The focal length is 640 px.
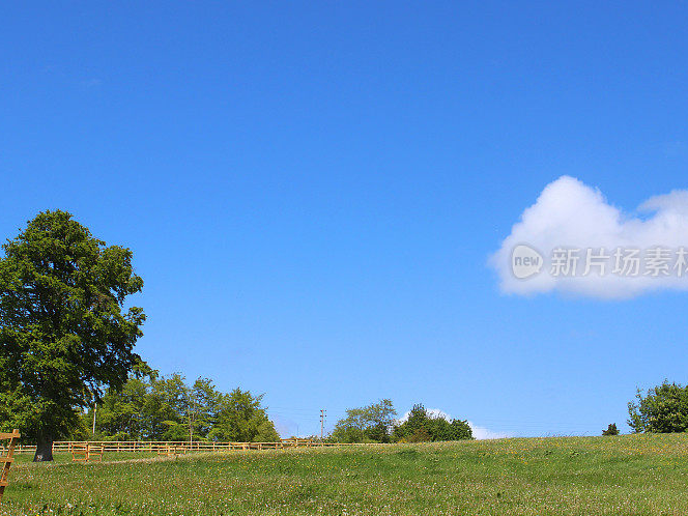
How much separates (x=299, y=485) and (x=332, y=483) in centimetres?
143

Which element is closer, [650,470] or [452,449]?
[650,470]

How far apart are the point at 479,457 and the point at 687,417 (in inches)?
1659

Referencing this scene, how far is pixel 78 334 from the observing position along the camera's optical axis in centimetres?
4181

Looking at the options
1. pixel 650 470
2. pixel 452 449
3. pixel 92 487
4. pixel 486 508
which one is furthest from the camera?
pixel 452 449

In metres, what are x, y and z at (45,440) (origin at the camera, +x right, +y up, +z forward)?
(-19.95, -12.20, 42.27)

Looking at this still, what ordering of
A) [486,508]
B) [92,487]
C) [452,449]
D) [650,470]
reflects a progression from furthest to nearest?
1. [452,449]
2. [650,470]
3. [92,487]
4. [486,508]

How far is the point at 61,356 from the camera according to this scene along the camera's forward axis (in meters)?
40.3

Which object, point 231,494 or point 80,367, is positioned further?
point 80,367

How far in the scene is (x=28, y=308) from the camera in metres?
41.4

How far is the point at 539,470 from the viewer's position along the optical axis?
29705mm

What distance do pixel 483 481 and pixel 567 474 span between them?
658 centimetres

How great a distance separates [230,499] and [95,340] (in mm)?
29800

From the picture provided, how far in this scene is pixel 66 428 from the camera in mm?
42990

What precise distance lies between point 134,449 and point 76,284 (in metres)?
24.6

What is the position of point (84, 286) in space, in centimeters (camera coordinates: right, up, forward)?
(-1734, -190, 4243)

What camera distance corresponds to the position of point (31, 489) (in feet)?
61.8

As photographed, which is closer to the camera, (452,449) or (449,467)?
(449,467)

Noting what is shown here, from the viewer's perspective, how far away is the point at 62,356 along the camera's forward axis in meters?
40.4

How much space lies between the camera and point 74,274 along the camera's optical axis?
4195cm

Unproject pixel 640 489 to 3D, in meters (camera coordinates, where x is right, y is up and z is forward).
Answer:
(10.03, -7.83, 21.93)

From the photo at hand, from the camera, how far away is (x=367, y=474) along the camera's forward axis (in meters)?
26.6

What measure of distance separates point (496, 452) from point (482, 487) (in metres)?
17.4
